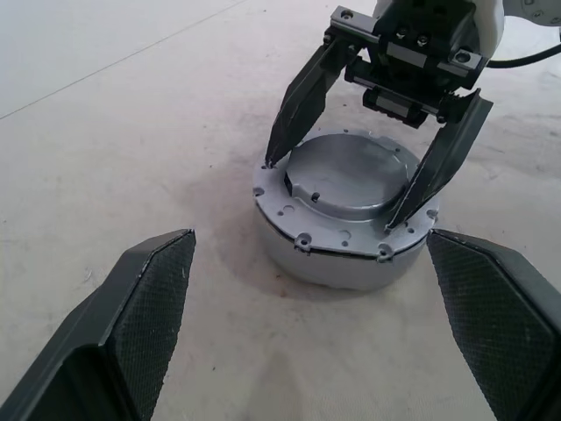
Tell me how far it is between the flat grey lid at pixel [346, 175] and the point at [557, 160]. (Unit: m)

0.184

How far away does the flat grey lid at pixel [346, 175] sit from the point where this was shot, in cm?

16.8

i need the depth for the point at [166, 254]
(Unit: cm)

8.3

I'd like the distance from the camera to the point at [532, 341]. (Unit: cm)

6.0

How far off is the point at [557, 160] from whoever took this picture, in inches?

9.6

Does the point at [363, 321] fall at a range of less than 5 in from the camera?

no

